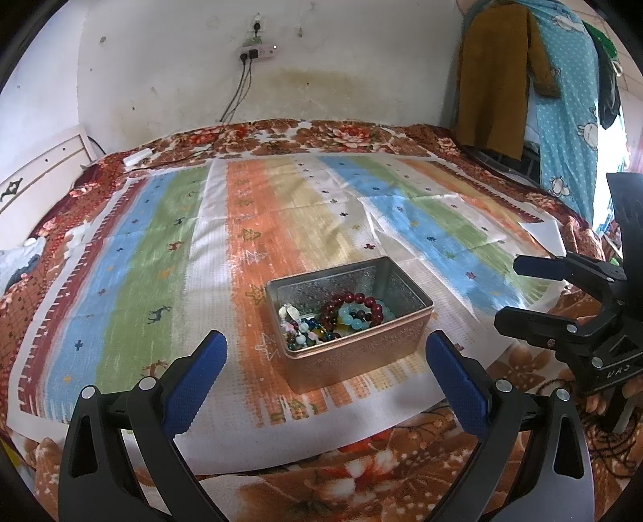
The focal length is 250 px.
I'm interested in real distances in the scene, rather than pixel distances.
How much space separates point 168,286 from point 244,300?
121 millimetres

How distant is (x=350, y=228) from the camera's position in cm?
45.7

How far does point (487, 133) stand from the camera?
918 mm

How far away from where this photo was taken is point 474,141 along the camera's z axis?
3.375 feet

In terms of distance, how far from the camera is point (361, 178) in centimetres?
67.9

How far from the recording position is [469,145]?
41.25 inches

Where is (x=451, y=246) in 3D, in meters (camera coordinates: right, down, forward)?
(0.244, -0.036, 0.438)

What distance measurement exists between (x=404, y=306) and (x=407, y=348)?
4.6 centimetres

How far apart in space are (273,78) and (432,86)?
0.919 m

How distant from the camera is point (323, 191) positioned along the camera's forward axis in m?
0.584

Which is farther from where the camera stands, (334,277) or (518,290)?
(518,290)

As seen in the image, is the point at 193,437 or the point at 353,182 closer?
the point at 193,437

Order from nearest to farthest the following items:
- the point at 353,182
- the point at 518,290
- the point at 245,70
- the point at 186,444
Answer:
the point at 186,444 → the point at 518,290 → the point at 353,182 → the point at 245,70

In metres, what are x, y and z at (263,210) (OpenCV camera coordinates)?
(-0.130, -0.115, 0.497)

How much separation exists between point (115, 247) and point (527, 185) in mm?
1478

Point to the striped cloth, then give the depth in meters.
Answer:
(161,249), 0.366 meters

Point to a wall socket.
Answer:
(257, 52)

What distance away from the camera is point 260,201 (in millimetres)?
527

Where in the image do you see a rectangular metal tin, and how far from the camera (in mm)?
[354, 353], 198 mm

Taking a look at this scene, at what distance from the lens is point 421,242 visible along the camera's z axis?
17.38 inches

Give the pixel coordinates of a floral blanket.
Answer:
(362, 482)
